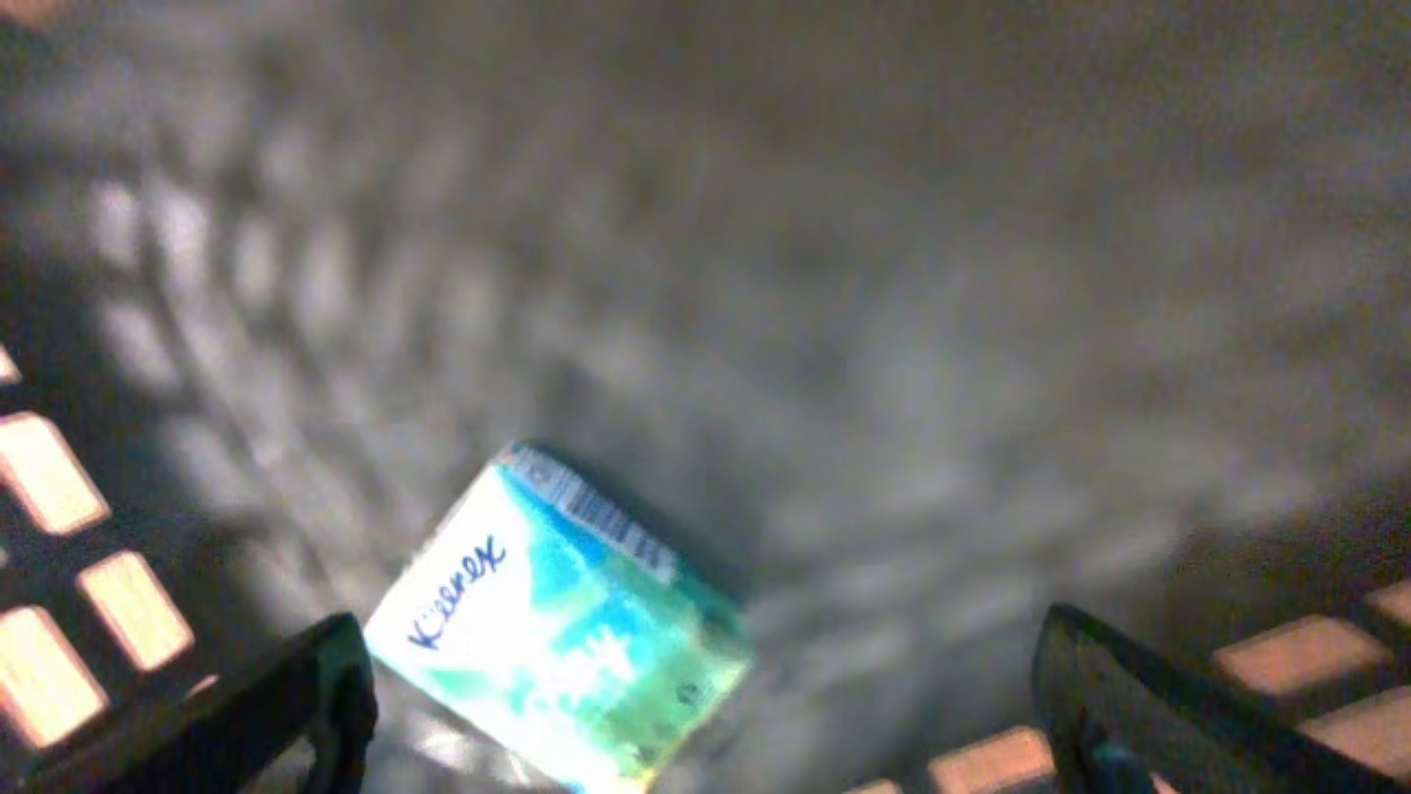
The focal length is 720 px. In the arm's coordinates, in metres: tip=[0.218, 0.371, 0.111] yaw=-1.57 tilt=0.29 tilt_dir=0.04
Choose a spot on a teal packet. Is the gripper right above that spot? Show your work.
Teal packet: pixel (552, 625)
Where the gripper would land: (708, 482)
Gap right in the picture ≈ -0.032 m
Gap up in the picture ≈ -0.024 m
Picture right, in the arm's axes = (cos(yaw), sin(yaw)) = (cos(-1.57), sin(-1.57)) = (0.001, -1.000)
Picture up, in the arm's axes = (-sin(yaw), cos(yaw)) = (1.000, 0.001)
Move = gap right × picture right + gap up × picture up = -0.032 × (0.001, -1.000) + (-0.024) × (1.000, 0.001) = (-0.024, 0.032) m
Target = tip + move = (0.218, 0.371) + (-0.024, 0.032) = (0.194, 0.403) m
Distance to move = √((-0.024)² + 0.032²) = 0.040 m
Lined up (within 0.02 m)? 0.040 ≥ 0.02, so no
